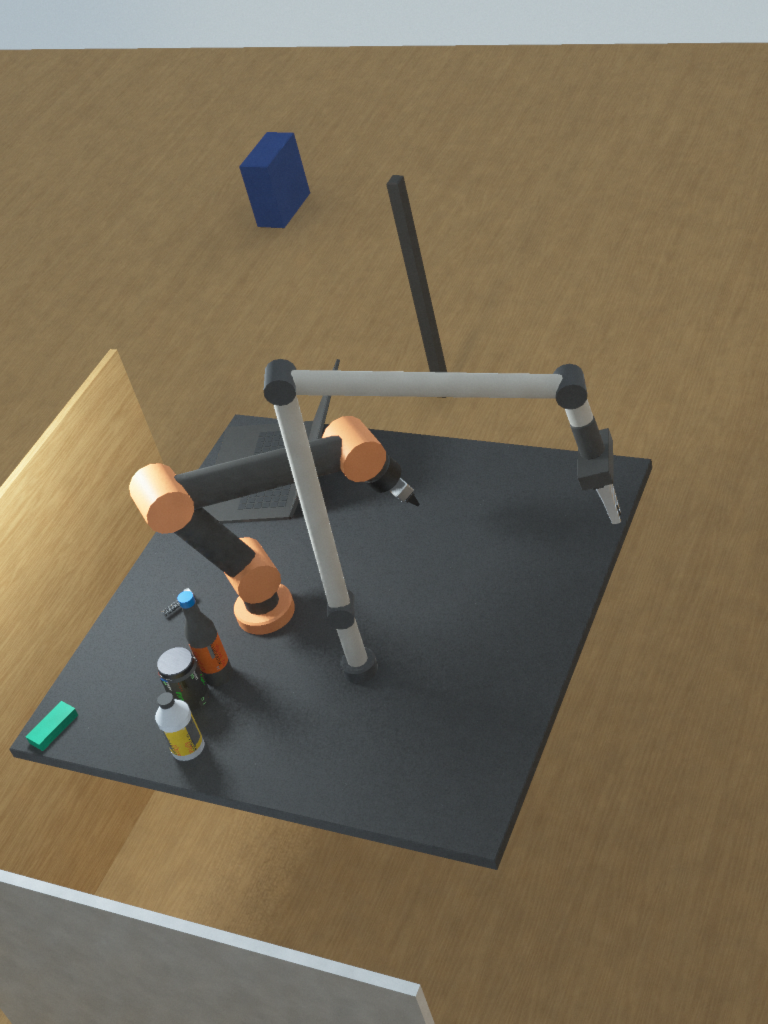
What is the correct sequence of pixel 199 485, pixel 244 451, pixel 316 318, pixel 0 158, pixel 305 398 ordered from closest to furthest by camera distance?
pixel 199 485 < pixel 244 451 < pixel 305 398 < pixel 316 318 < pixel 0 158

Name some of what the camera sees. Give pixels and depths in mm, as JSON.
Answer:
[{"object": "block", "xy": [52, 726], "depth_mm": 2911}]

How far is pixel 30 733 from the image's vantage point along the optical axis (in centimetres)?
290.9

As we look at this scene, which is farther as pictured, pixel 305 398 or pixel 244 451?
pixel 305 398

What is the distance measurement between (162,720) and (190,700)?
13.4 centimetres

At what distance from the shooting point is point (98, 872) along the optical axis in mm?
3789

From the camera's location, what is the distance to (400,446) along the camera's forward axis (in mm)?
3351

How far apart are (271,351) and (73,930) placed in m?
3.125

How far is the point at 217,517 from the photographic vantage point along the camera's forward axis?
3284 mm

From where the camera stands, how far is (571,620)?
2.862 meters

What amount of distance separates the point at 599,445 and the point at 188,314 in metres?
3.423

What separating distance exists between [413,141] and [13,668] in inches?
143.62

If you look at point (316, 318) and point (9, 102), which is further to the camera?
point (9, 102)

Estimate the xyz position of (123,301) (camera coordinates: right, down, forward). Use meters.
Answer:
(-1.035, -0.836, 5.838)

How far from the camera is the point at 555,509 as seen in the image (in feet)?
10.161

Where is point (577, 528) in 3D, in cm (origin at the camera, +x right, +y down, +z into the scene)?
(40.1, 3.4, 304.3)

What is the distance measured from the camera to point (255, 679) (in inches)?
114.96

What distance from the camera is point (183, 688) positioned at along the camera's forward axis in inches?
111.83
